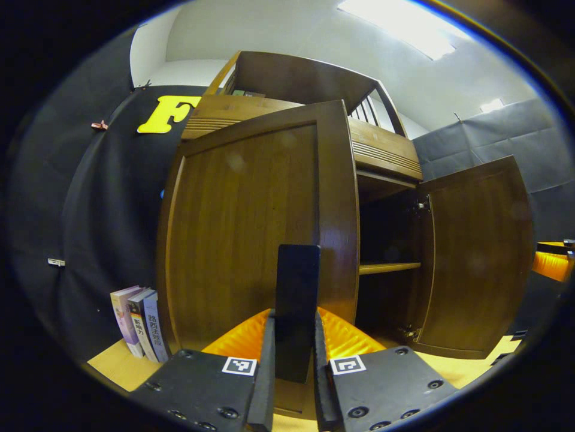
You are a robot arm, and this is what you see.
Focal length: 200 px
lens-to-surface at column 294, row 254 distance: 12.1 cm
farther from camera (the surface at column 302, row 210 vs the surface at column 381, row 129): the surface at column 381, row 129
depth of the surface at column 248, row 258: 17.8 cm
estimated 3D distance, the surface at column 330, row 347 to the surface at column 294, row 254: 6.9 cm
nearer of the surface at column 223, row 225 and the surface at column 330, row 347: the surface at column 330, row 347
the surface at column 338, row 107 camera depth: 17.5 cm
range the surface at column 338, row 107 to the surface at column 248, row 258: 20.6 cm
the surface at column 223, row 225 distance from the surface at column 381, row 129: 47.4 cm
